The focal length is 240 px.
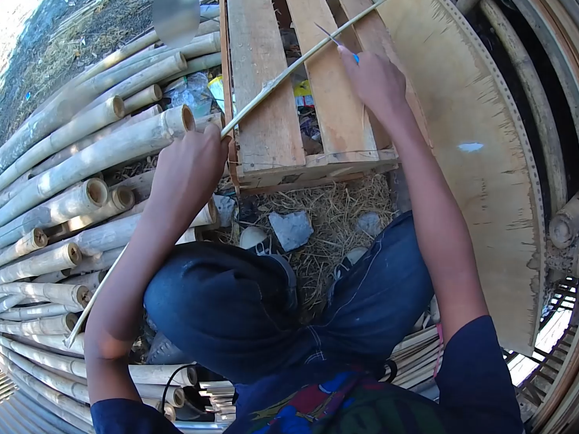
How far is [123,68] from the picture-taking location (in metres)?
0.574

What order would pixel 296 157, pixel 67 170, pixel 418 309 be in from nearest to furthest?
pixel 296 157
pixel 418 309
pixel 67 170

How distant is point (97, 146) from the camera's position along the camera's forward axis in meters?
0.431

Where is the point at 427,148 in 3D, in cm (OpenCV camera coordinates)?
(19.5, -9.3, 28.9)

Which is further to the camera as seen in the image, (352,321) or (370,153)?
(352,321)

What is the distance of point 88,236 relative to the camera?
0.494 meters

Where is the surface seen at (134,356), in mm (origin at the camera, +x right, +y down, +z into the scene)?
(-600, 565, 688)

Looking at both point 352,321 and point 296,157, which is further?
point 352,321

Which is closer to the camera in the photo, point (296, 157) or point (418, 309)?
point (296, 157)

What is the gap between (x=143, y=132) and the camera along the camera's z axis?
1.405 ft

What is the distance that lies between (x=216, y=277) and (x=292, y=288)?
1.104 feet

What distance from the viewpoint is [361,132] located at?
0.347m

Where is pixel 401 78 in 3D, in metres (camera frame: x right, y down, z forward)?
(0.175, -0.208, 0.296)

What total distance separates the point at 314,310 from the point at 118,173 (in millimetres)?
865

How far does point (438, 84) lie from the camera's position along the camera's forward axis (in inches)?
21.01

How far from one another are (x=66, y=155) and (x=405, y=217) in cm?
115.0

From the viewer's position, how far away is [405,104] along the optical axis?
0.949 feet

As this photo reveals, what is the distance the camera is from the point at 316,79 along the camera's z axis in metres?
0.342

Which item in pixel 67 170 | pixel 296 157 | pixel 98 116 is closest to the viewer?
pixel 296 157

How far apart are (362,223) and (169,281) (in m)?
0.584

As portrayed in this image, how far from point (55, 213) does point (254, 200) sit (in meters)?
0.638

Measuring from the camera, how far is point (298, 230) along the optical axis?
0.667 metres

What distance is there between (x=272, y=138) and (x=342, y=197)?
395 mm
